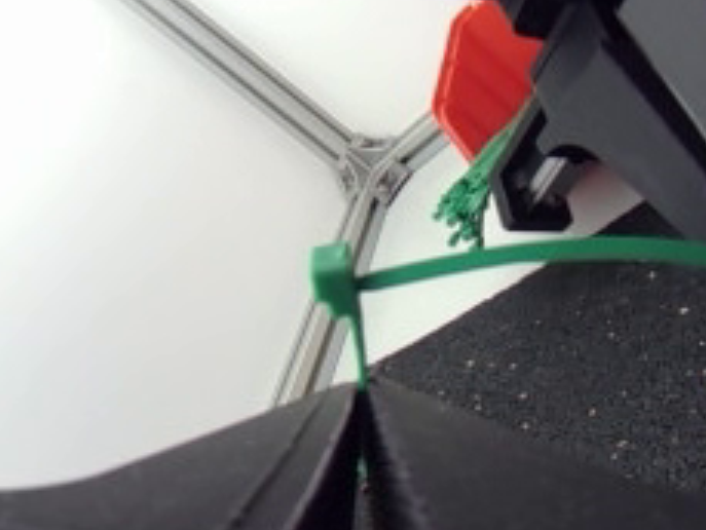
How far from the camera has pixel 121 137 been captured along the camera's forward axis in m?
0.738

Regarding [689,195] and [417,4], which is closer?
[689,195]

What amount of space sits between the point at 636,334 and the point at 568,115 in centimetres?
24.4

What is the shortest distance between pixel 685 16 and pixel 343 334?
0.653 meters

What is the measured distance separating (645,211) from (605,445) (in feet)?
0.537

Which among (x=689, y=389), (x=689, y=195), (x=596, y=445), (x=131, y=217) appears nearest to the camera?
(x=689, y=195)

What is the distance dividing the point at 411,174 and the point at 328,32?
21.2cm

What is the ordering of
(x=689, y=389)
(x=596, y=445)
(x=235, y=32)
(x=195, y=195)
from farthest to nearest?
(x=235, y=32), (x=195, y=195), (x=596, y=445), (x=689, y=389)

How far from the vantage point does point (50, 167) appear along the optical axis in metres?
0.661

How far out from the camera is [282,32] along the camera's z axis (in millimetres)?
844

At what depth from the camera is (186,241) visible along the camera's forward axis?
731 mm

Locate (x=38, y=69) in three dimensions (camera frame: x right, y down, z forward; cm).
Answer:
(-35.2, -21.3, 70.1)

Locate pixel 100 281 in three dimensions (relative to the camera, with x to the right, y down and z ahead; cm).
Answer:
(-24.4, 1.9, 64.5)

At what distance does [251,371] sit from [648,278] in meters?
0.439

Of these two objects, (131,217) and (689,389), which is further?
(131,217)

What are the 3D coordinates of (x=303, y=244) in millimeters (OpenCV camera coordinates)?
(-59, -24, 838)

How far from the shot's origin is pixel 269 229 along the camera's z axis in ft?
2.677

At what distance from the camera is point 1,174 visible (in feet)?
2.038

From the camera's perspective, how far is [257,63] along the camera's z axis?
0.873 metres

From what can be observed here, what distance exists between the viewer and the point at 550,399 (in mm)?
391

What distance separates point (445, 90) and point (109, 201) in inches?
14.40

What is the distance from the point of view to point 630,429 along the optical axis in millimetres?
324

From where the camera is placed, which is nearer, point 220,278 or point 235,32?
point 220,278
